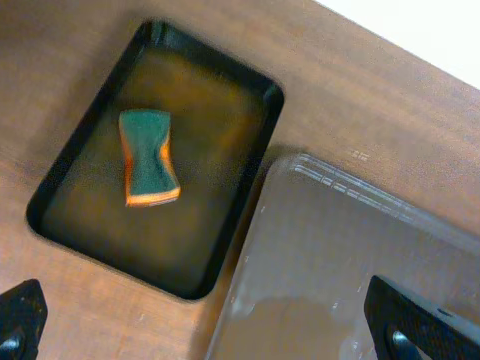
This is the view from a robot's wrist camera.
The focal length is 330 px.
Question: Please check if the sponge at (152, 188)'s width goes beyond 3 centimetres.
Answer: yes

